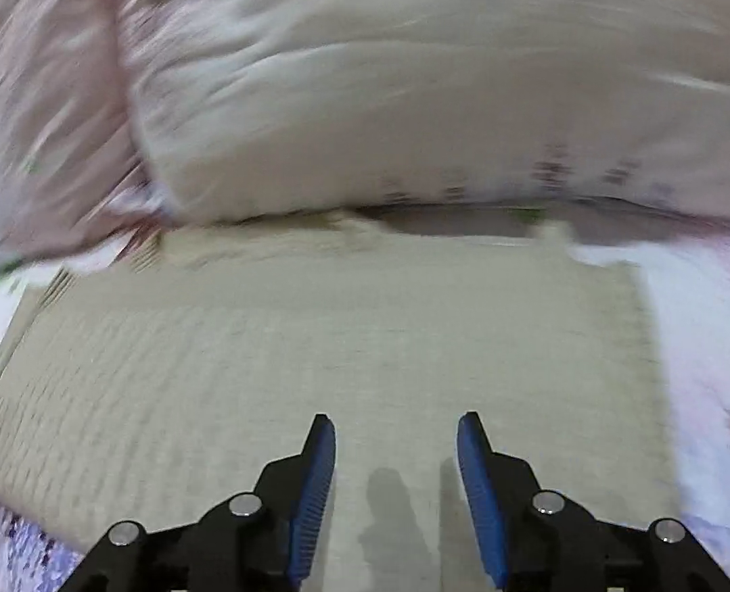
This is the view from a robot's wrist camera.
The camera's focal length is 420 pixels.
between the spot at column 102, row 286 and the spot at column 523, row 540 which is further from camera It would be the spot at column 102, row 286.
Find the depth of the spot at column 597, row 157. 221 millimeters.
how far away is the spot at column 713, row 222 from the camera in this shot That's 248 millimeters.
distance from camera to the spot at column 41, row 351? About 270 millimeters from the camera.
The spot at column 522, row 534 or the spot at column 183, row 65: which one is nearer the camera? The spot at column 522, row 534, it seems.
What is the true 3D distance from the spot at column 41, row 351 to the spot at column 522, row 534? Best guess: 367 millimeters.
